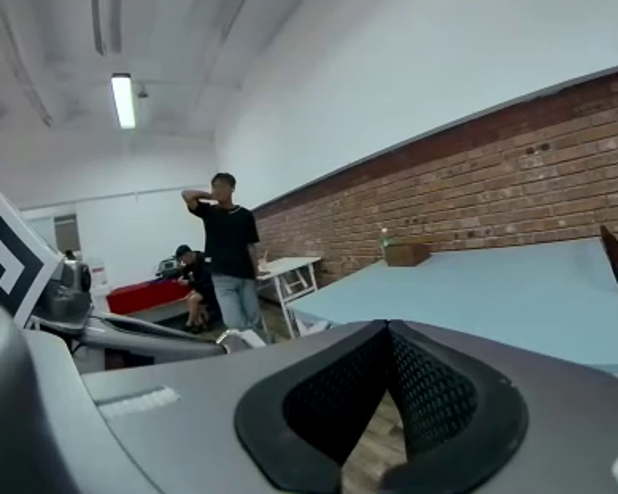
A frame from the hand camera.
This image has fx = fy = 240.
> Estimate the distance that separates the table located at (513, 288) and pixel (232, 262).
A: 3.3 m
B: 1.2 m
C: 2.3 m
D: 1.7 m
D
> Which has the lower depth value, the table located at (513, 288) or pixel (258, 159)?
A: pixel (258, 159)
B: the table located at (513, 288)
B
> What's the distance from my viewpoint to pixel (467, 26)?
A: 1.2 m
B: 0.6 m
B
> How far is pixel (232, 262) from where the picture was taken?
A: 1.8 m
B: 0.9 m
A
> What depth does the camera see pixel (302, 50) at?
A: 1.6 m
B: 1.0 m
A
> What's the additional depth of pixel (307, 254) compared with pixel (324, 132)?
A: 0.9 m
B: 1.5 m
A
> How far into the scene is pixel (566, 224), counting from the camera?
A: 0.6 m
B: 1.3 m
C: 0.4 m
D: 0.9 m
A
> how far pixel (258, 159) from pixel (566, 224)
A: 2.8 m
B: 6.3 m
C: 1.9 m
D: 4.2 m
A
